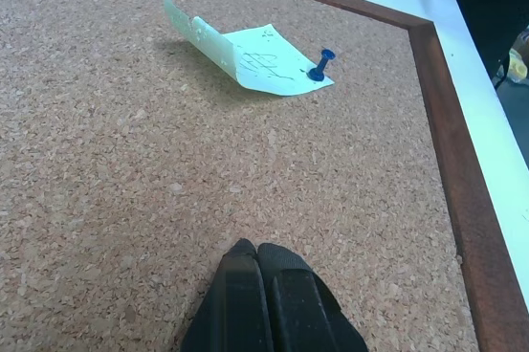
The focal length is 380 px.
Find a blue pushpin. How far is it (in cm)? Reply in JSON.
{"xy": [319, 72], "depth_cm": 17.0}
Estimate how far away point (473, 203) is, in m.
0.140
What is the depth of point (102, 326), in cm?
8.8
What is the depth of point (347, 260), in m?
0.114
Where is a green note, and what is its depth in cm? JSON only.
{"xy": [250, 57], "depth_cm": 17.2}
